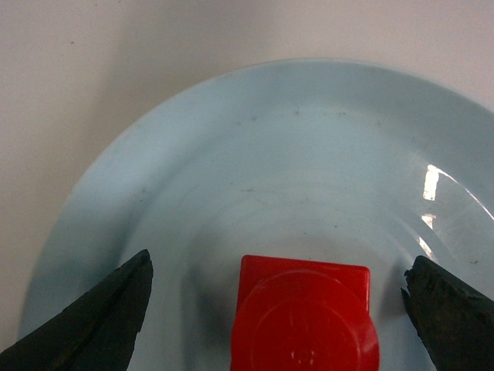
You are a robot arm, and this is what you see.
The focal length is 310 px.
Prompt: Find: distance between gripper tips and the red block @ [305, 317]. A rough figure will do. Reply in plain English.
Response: Straight-line range from the fingertips to the red block @ [305, 317]: 33 mm.

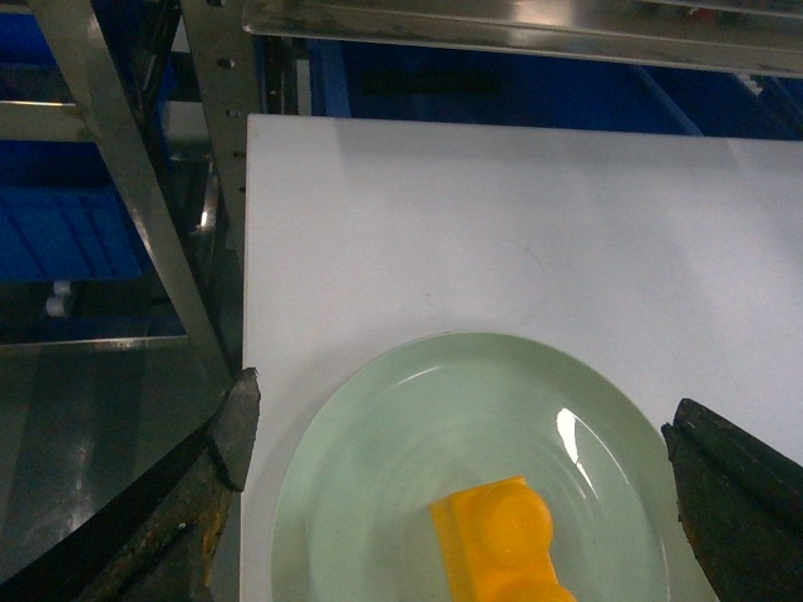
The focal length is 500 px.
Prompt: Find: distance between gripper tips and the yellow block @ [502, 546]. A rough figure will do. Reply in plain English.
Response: Straight-line range from the fingertips to the yellow block @ [502, 546]: 83 mm.

